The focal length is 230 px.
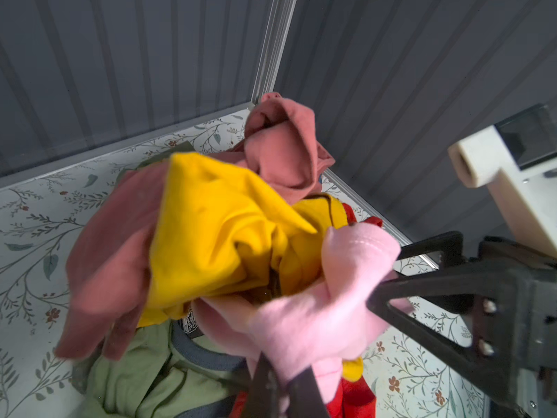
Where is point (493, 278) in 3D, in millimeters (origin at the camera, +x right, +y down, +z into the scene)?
(108, 33, 116)

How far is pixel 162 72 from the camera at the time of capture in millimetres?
439

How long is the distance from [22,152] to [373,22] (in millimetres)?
625

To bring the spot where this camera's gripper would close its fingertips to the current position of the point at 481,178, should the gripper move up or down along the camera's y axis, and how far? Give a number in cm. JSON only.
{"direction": "up", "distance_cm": 6.9}

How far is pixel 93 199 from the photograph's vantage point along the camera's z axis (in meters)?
0.359

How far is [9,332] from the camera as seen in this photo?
0.252 metres

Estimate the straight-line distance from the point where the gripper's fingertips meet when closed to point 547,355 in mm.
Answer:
137

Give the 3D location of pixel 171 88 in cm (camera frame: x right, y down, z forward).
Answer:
(-21.4, -22.6, 47.4)

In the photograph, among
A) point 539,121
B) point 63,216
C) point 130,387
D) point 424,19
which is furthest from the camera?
point 424,19

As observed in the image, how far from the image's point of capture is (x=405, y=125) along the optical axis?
48.5cm

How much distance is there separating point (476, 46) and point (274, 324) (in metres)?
0.509

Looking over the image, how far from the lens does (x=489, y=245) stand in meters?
0.159

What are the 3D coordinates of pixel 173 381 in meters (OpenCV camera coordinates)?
(-0.108, 0.167, 0.243)

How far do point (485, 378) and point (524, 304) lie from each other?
0.138 feet

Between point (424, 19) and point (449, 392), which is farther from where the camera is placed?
point (424, 19)

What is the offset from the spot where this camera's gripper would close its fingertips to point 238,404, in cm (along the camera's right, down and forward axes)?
(-4.3, 14.4, 15.5)

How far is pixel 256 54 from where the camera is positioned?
0.584 meters

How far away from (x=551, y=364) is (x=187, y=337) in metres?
0.286

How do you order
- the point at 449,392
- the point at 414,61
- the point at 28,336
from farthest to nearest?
the point at 414,61 > the point at 449,392 > the point at 28,336

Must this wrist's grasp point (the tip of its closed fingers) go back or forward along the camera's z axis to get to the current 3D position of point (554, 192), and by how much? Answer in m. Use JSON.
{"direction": "forward", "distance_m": 0.039}

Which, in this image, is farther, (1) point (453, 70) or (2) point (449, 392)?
(1) point (453, 70)

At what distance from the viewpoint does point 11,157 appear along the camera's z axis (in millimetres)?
354

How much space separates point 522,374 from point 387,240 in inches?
3.55

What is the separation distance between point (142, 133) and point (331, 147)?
0.444m

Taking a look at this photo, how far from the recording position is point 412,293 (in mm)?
140

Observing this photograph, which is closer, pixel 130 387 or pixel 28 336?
pixel 130 387

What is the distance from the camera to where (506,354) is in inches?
4.49
